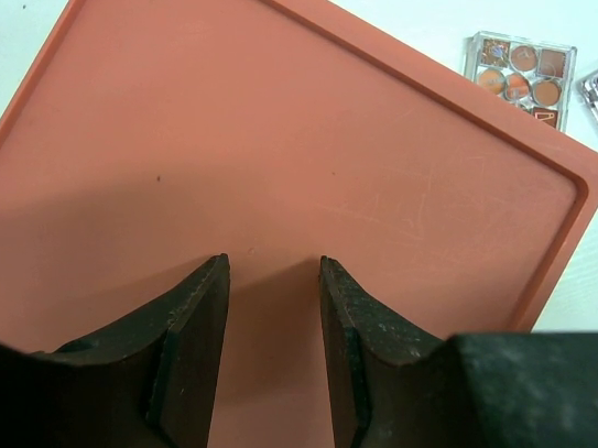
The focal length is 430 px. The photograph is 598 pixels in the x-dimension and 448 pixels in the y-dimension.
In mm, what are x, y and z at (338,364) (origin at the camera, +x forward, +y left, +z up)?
(90, -8, -29)

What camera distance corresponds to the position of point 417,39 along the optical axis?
11.74 inches

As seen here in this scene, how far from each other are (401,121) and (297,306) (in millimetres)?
75

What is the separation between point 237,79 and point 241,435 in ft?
0.415

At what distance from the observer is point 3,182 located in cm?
14.7

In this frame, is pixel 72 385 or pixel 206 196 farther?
pixel 206 196

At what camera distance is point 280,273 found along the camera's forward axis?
0.153 metres

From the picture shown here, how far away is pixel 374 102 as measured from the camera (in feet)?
0.499

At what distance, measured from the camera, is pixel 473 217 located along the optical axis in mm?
155

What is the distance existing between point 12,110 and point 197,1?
0.074m

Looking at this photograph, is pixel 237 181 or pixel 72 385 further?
pixel 237 181

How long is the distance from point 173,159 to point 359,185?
66 mm

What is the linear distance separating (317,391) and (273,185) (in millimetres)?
75

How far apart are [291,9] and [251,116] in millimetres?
39

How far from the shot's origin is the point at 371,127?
15.2cm

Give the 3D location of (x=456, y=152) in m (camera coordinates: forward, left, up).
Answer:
(0.154, -0.056, 0.026)

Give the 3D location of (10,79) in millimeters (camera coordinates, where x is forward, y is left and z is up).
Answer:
(288, 198, 99)

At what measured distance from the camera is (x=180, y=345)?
0.085 m

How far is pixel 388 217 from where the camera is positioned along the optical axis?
0.154 m

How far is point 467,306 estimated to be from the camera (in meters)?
0.157

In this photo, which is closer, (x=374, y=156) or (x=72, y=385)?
(x=72, y=385)
